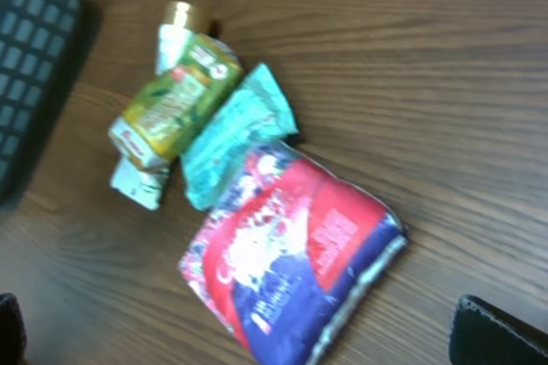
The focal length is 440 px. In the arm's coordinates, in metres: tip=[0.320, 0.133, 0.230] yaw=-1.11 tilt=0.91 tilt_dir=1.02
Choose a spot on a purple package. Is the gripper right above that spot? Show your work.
Purple package: at (297, 241)
Going straight down, the gripper lands at: (447, 305)
Offset right in the image ≈ -0.077 m
Offset up in the image ≈ 0.040 m
Image right, in the arm's axes = (cos(yaw), sin(yaw)) = (cos(-1.11), sin(-1.11)) = (0.445, -0.896)
Image up, in the arm's axes = (-sin(yaw), cos(yaw)) = (0.896, 0.445)
Move = offset right * image right + offset up * image up = -0.077 * (0.445, -0.896) + 0.040 * (0.896, 0.445) = (0.002, 0.087) m
New position = tip + move = (0.320, 0.133) + (0.002, 0.087) = (0.322, 0.220) m
Length of the move = sqrt(0.002^2 + 0.087^2) = 0.087 m
Lined up (within 0.02 m)? 0.087 >= 0.02, so no
